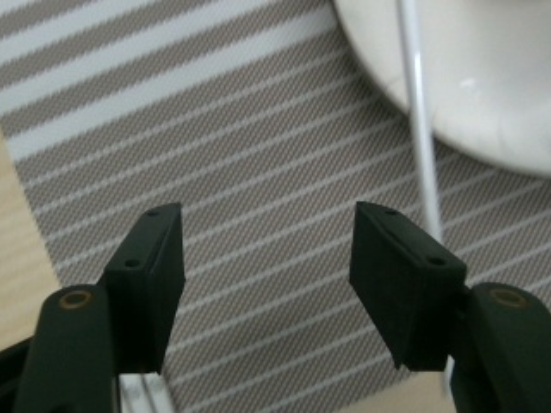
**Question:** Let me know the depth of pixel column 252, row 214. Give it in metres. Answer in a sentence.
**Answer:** From the viewpoint of this photo, pixel column 252, row 214 is 0.161 m away.

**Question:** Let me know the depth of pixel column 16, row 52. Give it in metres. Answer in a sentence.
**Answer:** From the viewpoint of this photo, pixel column 16, row 52 is 0.159 m away.

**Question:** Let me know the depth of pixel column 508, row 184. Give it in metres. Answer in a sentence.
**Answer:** From the viewpoint of this photo, pixel column 508, row 184 is 0.173 m away.

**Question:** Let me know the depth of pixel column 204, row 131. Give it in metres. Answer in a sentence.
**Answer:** From the viewpoint of this photo, pixel column 204, row 131 is 0.163 m away.

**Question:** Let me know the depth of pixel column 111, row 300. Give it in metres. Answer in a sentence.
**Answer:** From the viewpoint of this photo, pixel column 111, row 300 is 0.069 m away.

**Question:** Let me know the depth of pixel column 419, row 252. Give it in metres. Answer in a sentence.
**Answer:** From the viewpoint of this photo, pixel column 419, row 252 is 0.077 m away.

